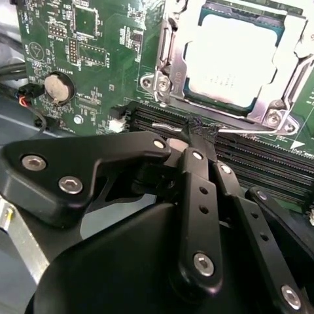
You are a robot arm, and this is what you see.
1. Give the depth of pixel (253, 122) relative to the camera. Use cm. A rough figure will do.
Maybe 16 cm.
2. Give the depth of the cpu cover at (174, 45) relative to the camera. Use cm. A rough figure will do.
Maybe 14 cm.
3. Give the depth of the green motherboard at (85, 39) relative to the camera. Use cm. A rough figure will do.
Maybe 17 cm.
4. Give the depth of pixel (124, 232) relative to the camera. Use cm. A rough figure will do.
Maybe 7 cm.
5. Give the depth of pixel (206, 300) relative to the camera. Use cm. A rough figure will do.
Maybe 6 cm.
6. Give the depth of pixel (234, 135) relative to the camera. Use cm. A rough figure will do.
Maybe 17 cm.
